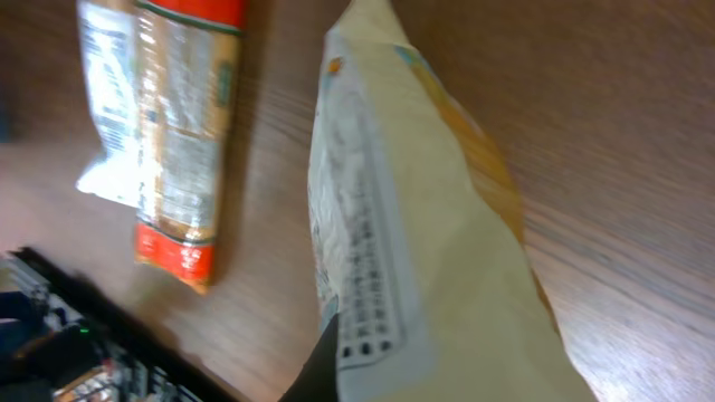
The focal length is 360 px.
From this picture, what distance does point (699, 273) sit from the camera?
0.631 feet

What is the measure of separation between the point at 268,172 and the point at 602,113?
9.17 inches

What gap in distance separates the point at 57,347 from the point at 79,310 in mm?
57

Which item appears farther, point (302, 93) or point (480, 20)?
point (302, 93)

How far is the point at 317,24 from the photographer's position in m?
0.25

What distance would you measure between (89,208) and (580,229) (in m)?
0.51

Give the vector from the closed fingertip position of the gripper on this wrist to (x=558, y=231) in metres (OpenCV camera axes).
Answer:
(0.123, -0.015, 0.122)

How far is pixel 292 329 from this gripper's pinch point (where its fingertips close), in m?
0.27

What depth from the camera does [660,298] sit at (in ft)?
0.67

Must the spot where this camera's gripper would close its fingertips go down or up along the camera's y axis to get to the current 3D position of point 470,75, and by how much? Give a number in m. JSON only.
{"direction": "up", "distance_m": 0.109}

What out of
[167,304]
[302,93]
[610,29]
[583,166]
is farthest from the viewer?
[167,304]

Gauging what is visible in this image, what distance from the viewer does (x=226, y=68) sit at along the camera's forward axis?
0.27 m

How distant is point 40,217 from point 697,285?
0.69 metres

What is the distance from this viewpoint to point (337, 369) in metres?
0.06

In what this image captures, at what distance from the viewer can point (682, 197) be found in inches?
7.36

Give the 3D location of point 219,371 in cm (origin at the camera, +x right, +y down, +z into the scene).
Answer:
(-15.3, 19.6, 41.0)

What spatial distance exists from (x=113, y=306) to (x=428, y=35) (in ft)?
1.67

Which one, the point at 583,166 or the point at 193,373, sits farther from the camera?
the point at 193,373

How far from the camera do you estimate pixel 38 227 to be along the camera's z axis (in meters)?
0.51

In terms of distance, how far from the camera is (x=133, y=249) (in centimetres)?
42.0

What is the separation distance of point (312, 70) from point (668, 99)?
208 millimetres

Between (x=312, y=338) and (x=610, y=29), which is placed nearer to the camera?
(x=610, y=29)

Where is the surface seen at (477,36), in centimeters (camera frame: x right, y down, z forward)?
(7.1, -9.5, 20.9)

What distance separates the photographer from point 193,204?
0.32m

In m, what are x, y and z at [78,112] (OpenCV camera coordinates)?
(-0.303, -0.096, 0.395)

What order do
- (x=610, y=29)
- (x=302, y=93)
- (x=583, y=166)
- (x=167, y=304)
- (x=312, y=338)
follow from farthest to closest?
(x=167, y=304)
(x=312, y=338)
(x=302, y=93)
(x=583, y=166)
(x=610, y=29)

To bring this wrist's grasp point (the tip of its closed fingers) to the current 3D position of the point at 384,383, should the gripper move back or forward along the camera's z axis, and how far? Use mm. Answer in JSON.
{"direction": "back", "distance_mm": 36}
